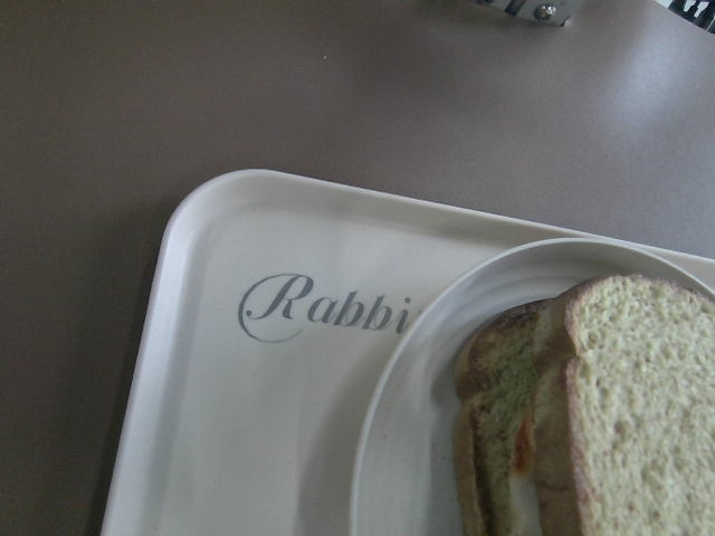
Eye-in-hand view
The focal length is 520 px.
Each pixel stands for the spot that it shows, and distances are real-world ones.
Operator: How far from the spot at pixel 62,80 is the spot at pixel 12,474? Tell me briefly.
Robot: Around 14.1 cm.
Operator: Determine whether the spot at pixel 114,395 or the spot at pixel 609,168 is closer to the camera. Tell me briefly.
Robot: The spot at pixel 114,395, I think.
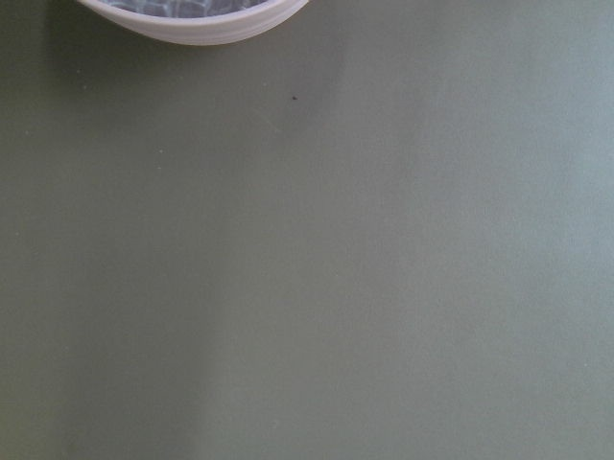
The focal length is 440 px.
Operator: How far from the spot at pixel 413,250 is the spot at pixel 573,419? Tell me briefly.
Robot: Around 17.2 cm.
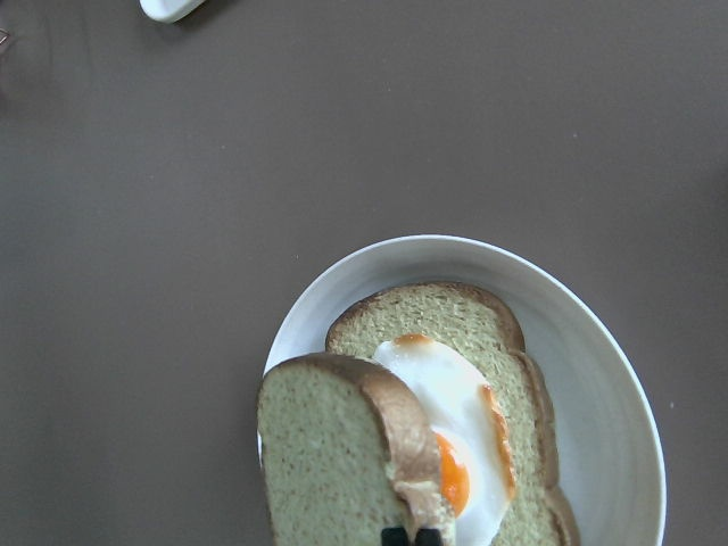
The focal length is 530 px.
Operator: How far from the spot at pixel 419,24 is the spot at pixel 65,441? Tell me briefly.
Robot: Around 42.8 cm.
